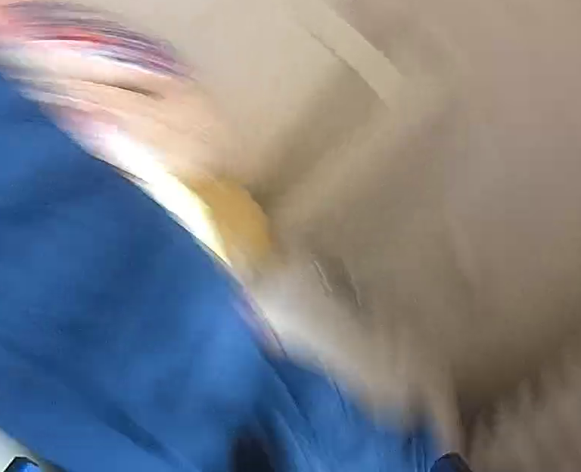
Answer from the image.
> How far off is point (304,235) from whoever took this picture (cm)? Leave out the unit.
104.2
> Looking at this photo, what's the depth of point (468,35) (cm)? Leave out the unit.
91.5
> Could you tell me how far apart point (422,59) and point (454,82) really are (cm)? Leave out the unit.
8.1
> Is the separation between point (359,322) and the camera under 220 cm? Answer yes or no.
Yes.
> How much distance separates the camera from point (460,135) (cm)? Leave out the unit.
96.3
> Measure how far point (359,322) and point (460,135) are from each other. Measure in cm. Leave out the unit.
46.9
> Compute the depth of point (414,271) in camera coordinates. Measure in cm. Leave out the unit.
104.1
